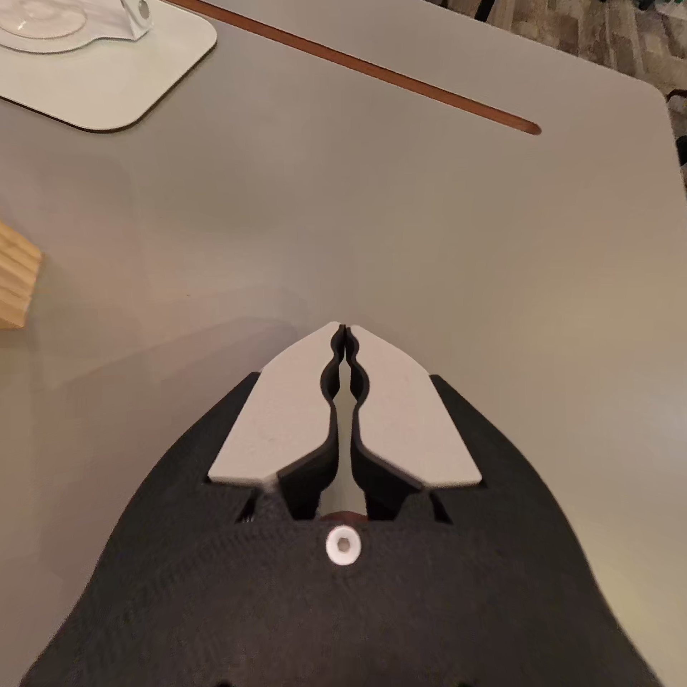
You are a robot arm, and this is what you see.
need distance the spot at 471,444 to the spot at 268,176
Give it in inches. Answer in a sentence. -> The actual distance between the spot at 471,444 and the spot at 268,176 is close to 9.0 inches.
How far into the scene is the spot at 268,176, counting from the camera (inches)? Answer in a sentence. -> Measured from the camera, the spot at 268,176 is 8.6 inches away.
Am I right that the spot at 645,72 is closer to the camera than the spot at 370,74, or not? -> No.
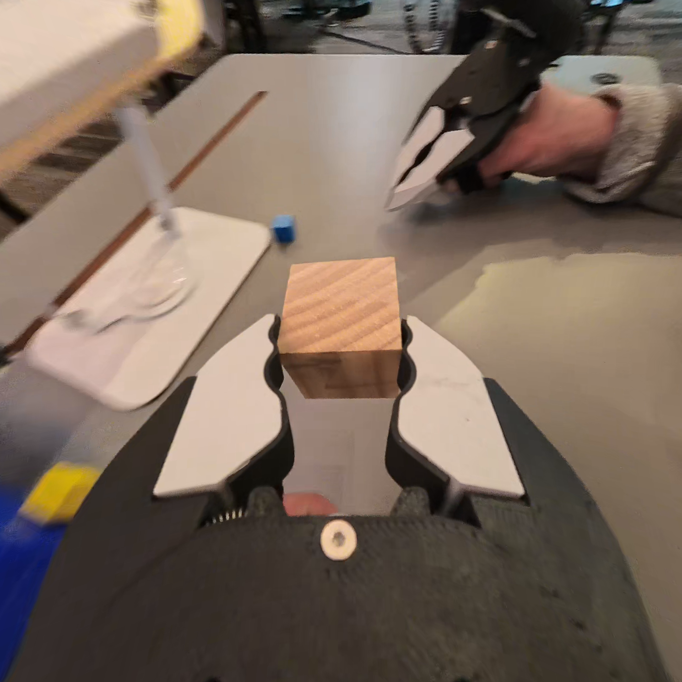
need distance the spot at 71,470 to the spot at 604,354
Give it in inches. Answer in a sentence. -> The actual distance between the spot at 71,470 and the spot at 604,354 is close to 16.1 inches.
How far into the scene is the spot at 38,538, counting from the camera (inches)? Answer in a sentence. -> Measured from the camera, the spot at 38,538 is 6.1 inches away.
Am I right that the spot at 97,206 is closer to the camera than the spot at 71,470, or not? -> No.
